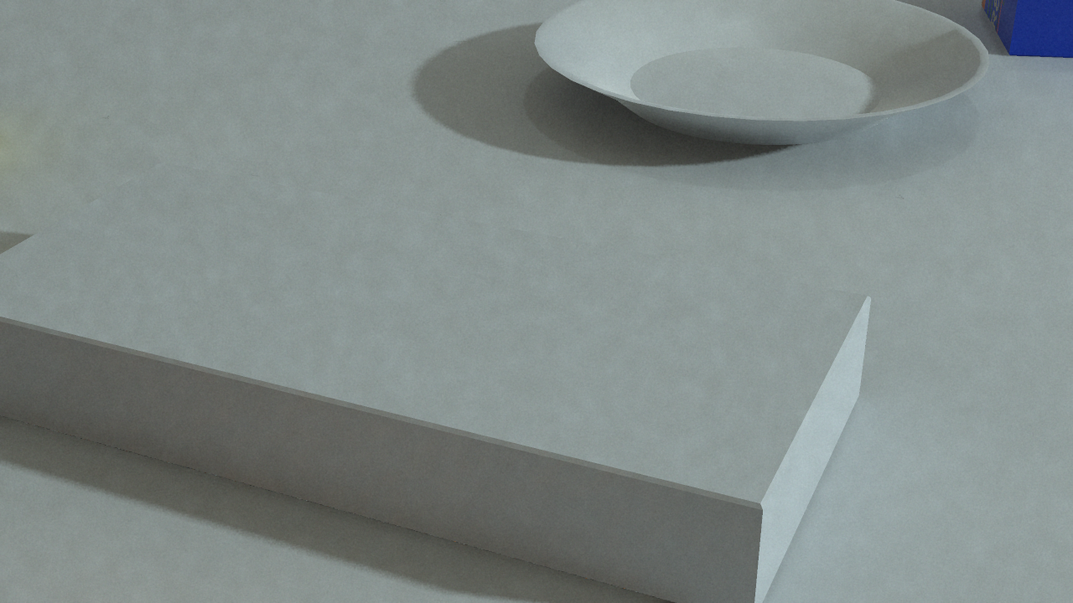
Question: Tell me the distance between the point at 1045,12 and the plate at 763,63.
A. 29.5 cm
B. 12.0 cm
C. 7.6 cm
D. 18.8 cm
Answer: B

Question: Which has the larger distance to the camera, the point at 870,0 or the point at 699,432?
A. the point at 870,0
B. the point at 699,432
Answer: A

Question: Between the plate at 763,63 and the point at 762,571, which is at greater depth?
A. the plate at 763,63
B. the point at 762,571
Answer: A

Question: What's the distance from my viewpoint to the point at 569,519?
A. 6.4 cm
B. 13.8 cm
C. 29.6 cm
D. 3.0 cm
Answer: C

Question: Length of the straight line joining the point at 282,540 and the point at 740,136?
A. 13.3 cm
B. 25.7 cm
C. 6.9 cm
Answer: B

